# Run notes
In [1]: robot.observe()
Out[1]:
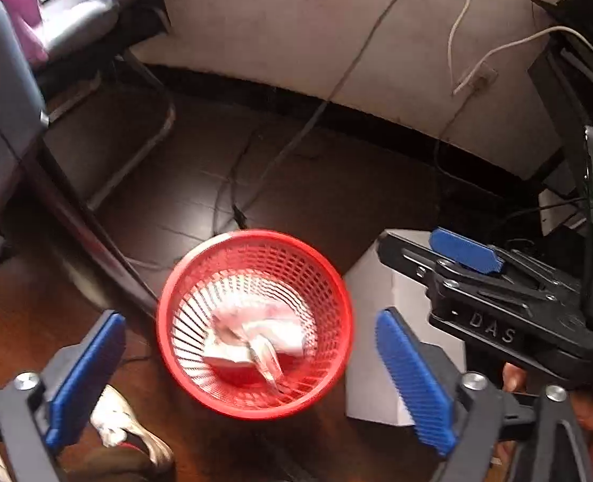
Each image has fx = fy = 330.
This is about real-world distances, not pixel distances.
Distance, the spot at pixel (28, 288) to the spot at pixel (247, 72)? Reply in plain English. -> ~36.6 inches
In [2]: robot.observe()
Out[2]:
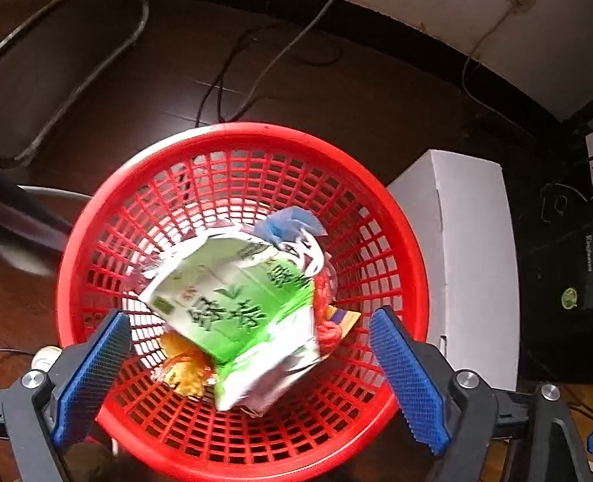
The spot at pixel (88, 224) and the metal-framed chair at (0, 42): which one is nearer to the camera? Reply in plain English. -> The spot at pixel (88, 224) is nearer.
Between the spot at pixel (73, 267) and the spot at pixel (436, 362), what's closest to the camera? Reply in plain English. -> It looks like the spot at pixel (436, 362) is nearer.
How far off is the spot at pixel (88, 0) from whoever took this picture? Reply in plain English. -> Roughly 27.1 inches from the viewpoint.
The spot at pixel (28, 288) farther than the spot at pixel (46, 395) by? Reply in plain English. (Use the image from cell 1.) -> The spot at pixel (28, 288) sits 25.4 inches further back.
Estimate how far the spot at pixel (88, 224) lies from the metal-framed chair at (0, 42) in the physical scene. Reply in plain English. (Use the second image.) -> Roughly 44.1 inches in a straight line.
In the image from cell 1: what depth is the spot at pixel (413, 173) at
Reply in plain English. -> I'd estimate 42.7 inches.
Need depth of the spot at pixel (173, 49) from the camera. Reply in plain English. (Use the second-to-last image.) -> I'd estimate 32.7 inches.
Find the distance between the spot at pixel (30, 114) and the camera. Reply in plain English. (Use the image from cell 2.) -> Somewhere near 23.4 inches.
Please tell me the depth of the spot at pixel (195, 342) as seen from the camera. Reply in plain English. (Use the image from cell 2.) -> 7.5 inches, roughly.
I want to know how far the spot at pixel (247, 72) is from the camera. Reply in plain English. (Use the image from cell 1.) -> Looks like 35.0 inches.
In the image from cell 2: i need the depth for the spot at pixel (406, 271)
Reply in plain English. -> Depth: 7.7 inches.
